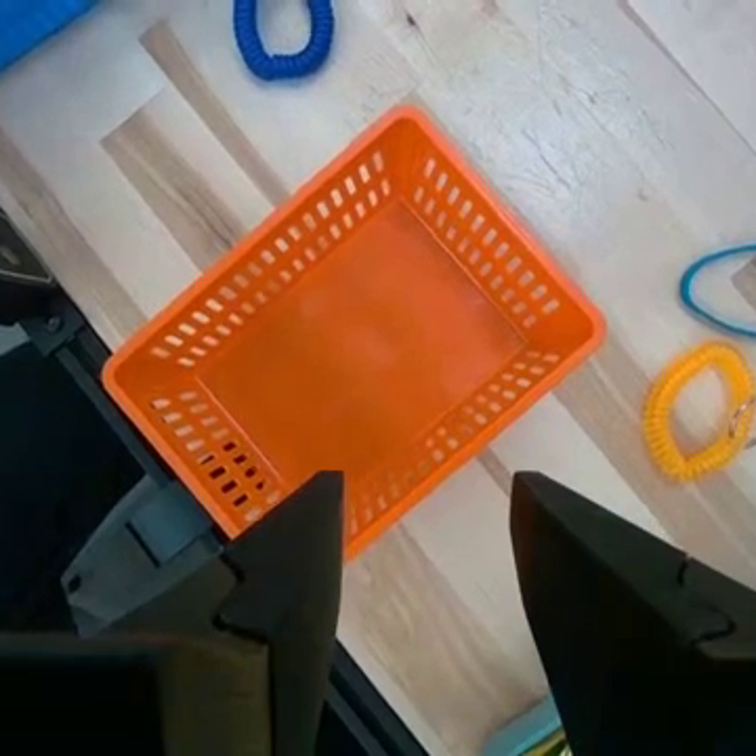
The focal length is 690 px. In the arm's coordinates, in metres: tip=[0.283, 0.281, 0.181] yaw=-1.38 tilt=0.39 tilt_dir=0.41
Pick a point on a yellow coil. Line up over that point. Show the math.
Yellow coil: pixel (700, 412)
Going straight down, the gripper lands at: (430, 434)
Gap right in the image ≈ 0.117 m
Gap up in the image ≈ 0.009 m
Image right, in the arm's axes = (cos(yaw), sin(yaw)) = (cos(-1.38), sin(-1.38)) = (0.190, -0.982)
Image up, in the arm's axes = (-sin(yaw), cos(yaw)) = (0.982, 0.190)
Move = gap right · image right + gap up · image up = 0.117 · (0.190, -0.982) + 0.009 · (0.982, 0.190) = (0.031, -0.113) m
Target = tip + move = (0.283, 0.281) + (0.031, -0.113) = (0.314, 0.168) m
Length of the move = √(0.031² + (-0.113)²) = 0.117 m
Lined up before moving (within 0.02 m)? 0.117 ≥ 0.02, so no
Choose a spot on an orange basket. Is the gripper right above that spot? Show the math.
Orange basket: pixel (364, 345)
Going straight down, the gripper lands at: (430, 434)
Gap right in the image ≈ -0.029 m
Gap up in the image ≈ 0.039 m
Image right, in the arm's axes = (cos(yaw), sin(yaw)) = (cos(-1.38), sin(-1.38)) = (0.190, -0.982)
Image up, in the arm's axes = (-sin(yaw), cos(yaw)) = (0.982, 0.190)
Move = gap right · image right + gap up · image up = -0.029 · (0.190, -0.982) + 0.039 · (0.982, 0.190) = (0.033, 0.036) m
Target = tip + move = (0.283, 0.281) + (0.033, 0.036) = (0.316, 0.317) m
Length of the move = √(0.033² + 0.036²) = 0.049 m
Lined up (within 0.02 m)? 0.049 ≥ 0.02, so no
